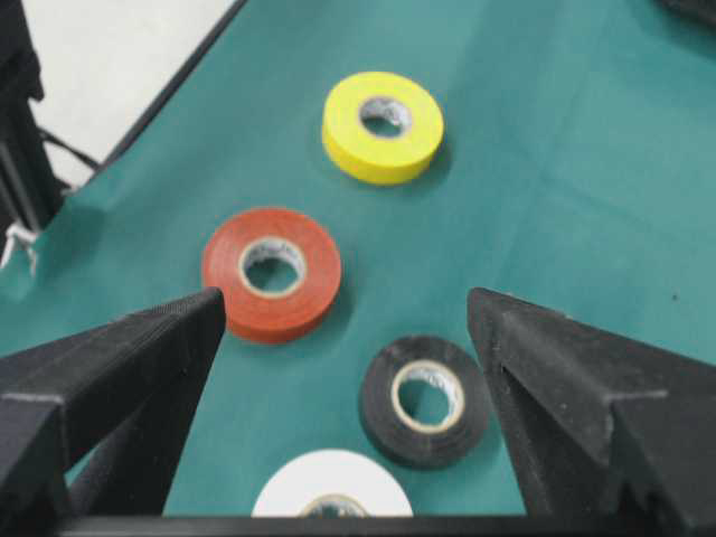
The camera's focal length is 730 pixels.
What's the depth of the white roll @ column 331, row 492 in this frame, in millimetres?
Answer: Roughly 331 mm from the viewpoint.
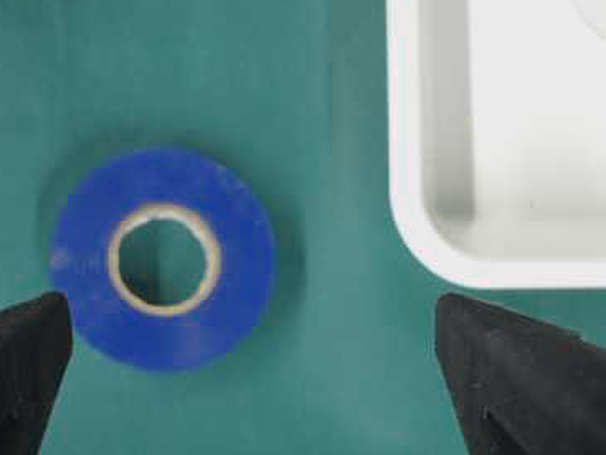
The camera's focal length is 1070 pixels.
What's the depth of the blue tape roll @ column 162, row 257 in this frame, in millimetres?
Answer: Roughly 364 mm from the viewpoint.
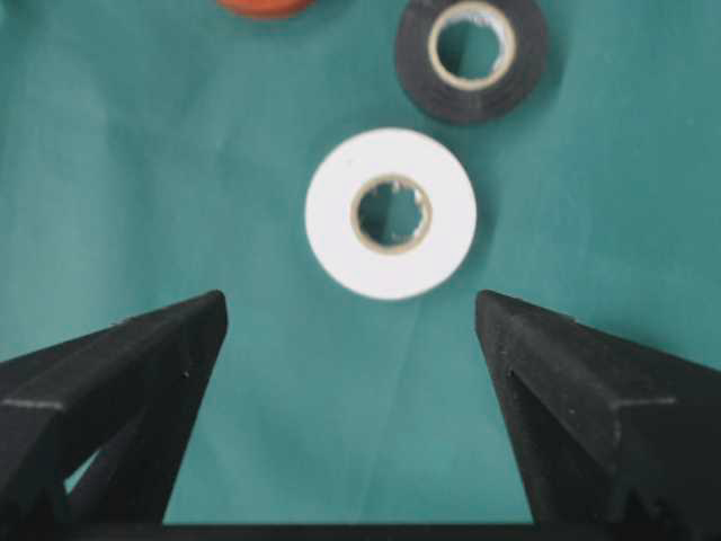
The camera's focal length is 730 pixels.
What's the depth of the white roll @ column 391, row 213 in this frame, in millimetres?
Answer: Roughly 337 mm from the viewpoint.
